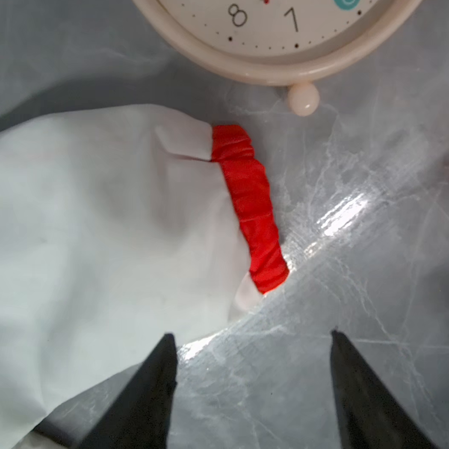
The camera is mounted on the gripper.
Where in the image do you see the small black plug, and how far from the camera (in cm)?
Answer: Not visible
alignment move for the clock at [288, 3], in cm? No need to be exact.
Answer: Right: 2 cm and up: 10 cm
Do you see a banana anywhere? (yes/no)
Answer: No
